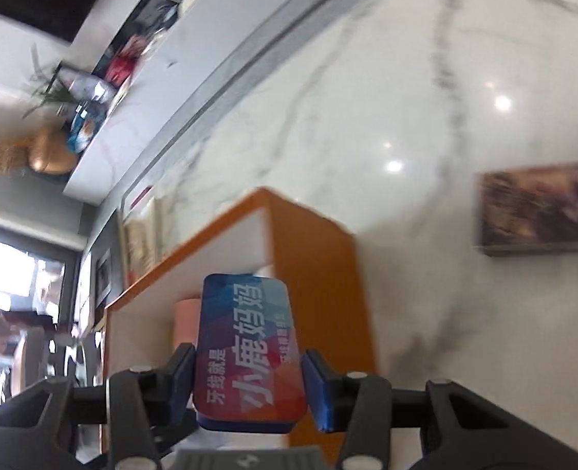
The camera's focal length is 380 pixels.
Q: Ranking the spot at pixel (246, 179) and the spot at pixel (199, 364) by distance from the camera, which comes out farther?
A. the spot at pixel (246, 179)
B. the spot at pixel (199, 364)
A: A
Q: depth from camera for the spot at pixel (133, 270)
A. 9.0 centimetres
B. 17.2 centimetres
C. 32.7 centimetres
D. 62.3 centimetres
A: D
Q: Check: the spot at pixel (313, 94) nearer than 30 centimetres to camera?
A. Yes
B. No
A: B
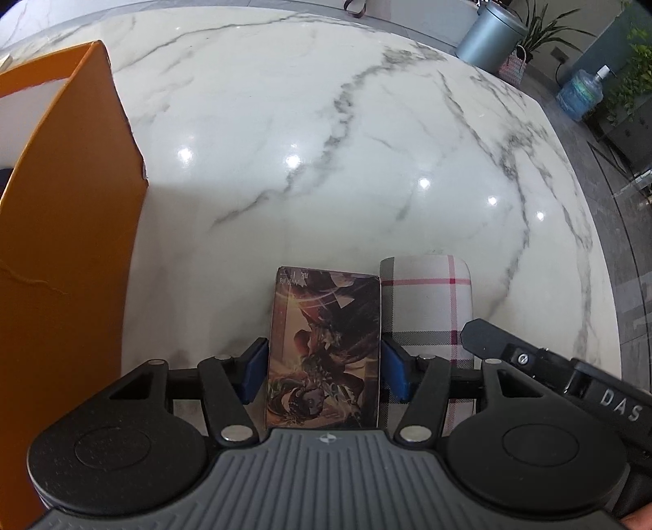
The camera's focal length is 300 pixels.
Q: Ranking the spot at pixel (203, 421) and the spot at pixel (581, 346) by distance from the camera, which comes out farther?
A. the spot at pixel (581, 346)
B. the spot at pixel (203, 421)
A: A
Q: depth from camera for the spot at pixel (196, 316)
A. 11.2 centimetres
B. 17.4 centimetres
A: B
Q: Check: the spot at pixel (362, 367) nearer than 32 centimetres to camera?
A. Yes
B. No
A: A
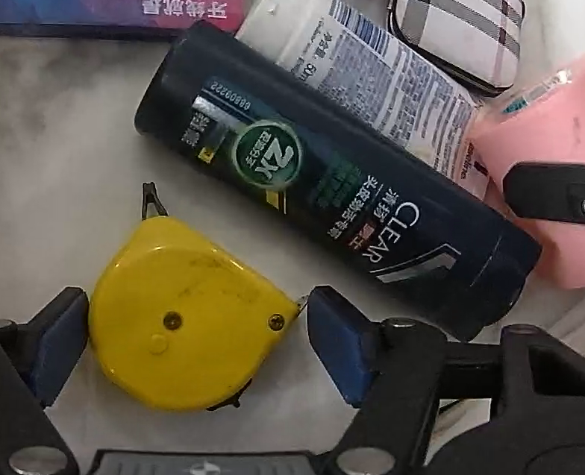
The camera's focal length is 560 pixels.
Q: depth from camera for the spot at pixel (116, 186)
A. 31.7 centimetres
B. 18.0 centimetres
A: B
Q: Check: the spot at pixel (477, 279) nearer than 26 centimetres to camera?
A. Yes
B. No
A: A
